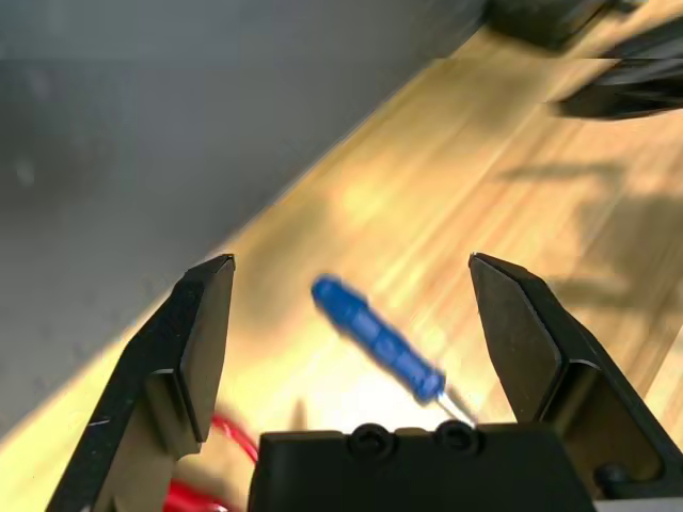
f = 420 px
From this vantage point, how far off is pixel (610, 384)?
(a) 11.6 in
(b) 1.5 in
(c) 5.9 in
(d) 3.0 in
d
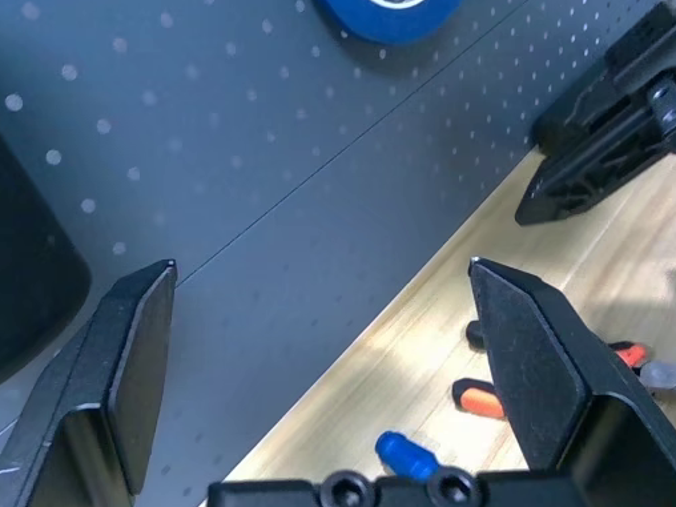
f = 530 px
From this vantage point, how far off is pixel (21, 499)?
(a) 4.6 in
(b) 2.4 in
b
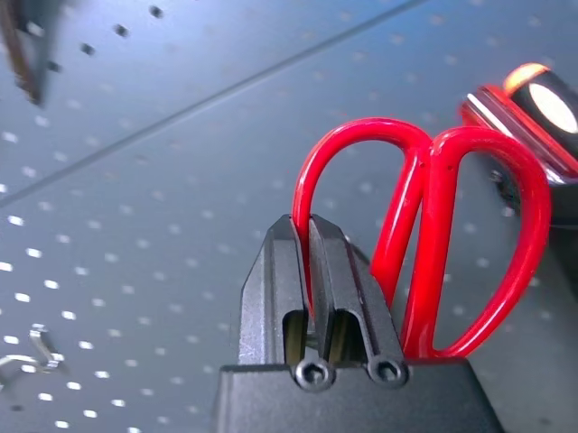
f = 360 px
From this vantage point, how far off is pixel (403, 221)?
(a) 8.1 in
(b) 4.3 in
b
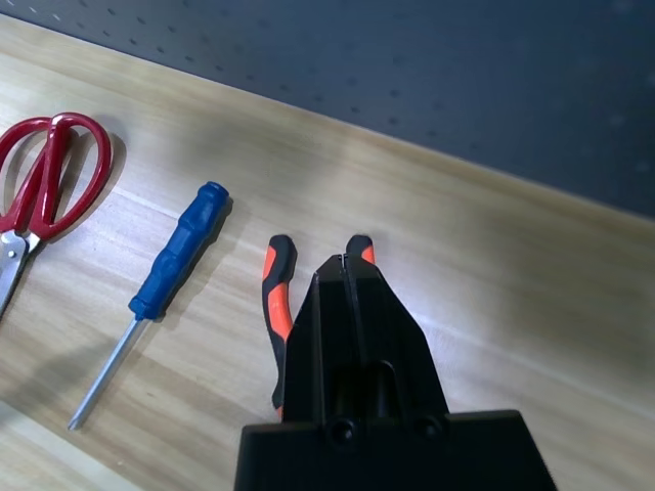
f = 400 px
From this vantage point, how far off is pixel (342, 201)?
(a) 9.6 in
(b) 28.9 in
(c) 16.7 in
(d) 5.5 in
a
